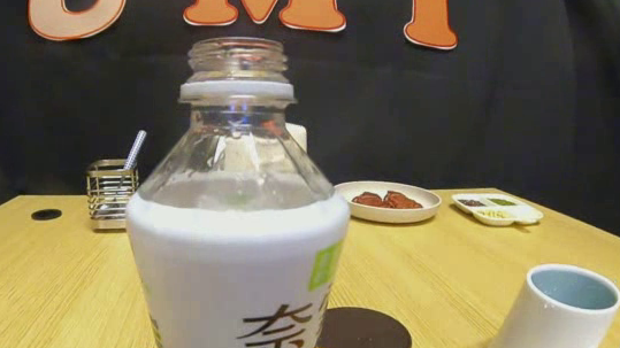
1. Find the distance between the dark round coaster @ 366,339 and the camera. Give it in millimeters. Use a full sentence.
The range from the camera to the dark round coaster @ 366,339 is 271 millimeters.
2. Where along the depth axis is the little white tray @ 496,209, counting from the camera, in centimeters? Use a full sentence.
From where the picture was taken, the little white tray @ 496,209 is about 59.2 centimeters away.
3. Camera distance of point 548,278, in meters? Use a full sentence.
Measured from the camera, point 548,278 is 0.227 meters away.
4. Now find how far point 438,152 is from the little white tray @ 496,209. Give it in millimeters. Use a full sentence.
The 3D distance between the little white tray @ 496,209 and point 438,152 comes to 308 millimeters.
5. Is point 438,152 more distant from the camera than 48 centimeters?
yep
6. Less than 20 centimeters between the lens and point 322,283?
yep
